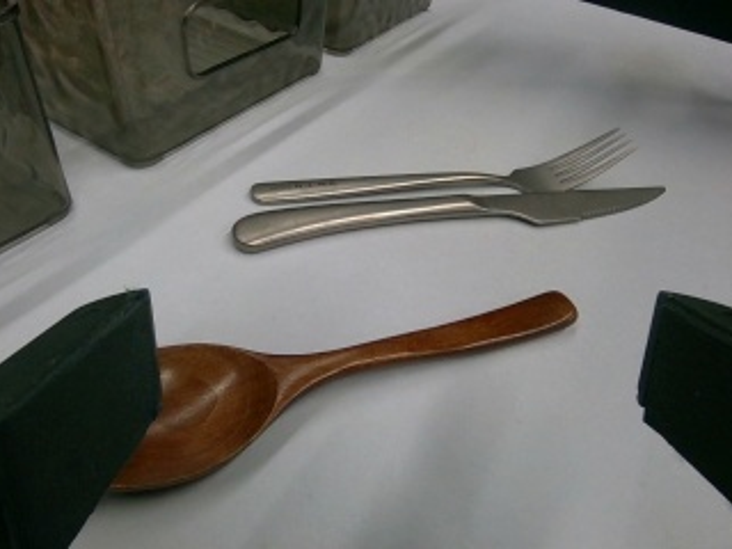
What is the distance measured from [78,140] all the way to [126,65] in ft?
0.199

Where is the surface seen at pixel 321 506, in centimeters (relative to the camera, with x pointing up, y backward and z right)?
(-6.4, -13.5, -1.2)

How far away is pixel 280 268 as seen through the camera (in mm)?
194

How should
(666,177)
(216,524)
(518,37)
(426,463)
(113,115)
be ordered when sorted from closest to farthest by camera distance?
(216,524) < (426,463) < (113,115) < (666,177) < (518,37)

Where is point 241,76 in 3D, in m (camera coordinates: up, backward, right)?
(0.100, -0.249, -0.063)

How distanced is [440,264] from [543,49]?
28.3 cm

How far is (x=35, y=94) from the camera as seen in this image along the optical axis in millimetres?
163

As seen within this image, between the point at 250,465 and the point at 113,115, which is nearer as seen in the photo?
the point at 250,465

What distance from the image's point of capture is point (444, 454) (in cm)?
15.1

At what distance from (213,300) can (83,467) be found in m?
0.116

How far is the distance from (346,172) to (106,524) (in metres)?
0.176

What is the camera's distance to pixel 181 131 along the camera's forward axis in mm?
231

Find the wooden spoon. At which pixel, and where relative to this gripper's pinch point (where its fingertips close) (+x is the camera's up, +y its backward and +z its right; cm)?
(211, 394), offset (-2.7, -2.9, -5.2)

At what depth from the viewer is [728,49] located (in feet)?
1.531

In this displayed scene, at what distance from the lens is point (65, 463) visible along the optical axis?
0.062 metres

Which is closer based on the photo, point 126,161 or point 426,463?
point 426,463

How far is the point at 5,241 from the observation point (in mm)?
177

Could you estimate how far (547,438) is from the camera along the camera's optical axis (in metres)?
0.161
